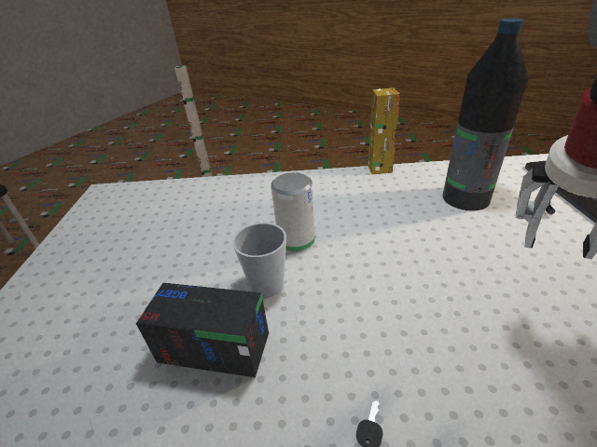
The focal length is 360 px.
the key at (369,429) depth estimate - 14.9 inches
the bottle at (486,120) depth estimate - 22.6 inches
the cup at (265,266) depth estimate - 19.2 inches
